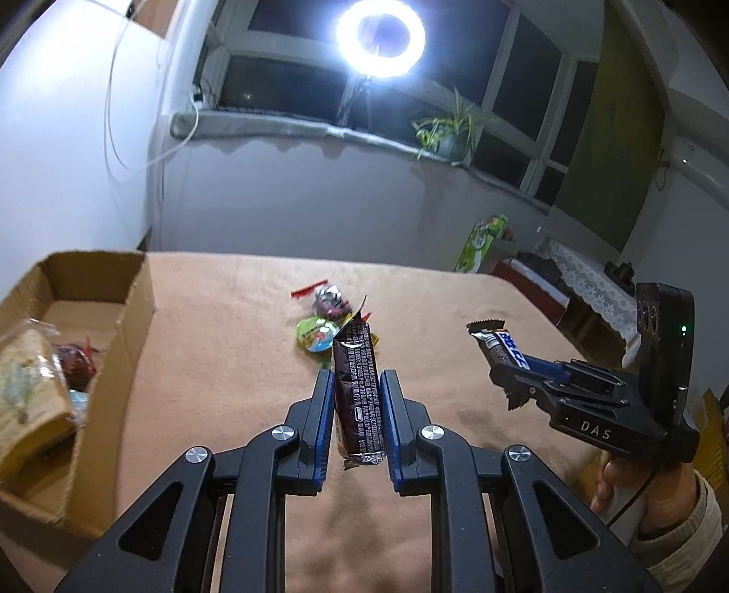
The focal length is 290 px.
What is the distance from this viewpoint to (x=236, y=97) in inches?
42.57

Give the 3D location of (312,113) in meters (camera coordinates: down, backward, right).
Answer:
(-0.966, -1.274, -0.267)

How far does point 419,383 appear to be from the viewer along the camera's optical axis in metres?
0.284

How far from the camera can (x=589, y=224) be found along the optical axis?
113.8 centimetres

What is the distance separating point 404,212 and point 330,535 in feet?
2.959

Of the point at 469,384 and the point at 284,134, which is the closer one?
the point at 469,384

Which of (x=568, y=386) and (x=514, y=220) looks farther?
(x=514, y=220)

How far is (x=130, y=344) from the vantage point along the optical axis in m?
0.175

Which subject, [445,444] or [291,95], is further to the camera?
[291,95]

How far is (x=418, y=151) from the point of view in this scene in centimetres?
78.8

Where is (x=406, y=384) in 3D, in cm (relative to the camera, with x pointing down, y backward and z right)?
(8.9, -27.9, 4.3)

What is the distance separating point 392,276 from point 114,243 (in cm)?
56.0

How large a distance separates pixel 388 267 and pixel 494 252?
71.2cm

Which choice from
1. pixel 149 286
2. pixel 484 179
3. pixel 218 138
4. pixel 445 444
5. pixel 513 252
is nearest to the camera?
pixel 445 444

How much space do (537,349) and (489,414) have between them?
0.209 meters

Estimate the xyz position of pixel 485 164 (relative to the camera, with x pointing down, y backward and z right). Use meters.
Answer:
(-0.940, -1.755, 0.861)

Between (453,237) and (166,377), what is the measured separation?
1.051 m

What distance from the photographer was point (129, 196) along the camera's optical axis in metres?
0.447

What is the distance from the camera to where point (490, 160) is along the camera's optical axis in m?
1.746

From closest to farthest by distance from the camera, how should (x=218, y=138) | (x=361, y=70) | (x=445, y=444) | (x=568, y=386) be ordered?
(x=445, y=444), (x=568, y=386), (x=218, y=138), (x=361, y=70)

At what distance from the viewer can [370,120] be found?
756 mm

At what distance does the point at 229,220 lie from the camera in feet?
2.387

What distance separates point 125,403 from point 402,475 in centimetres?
21.9
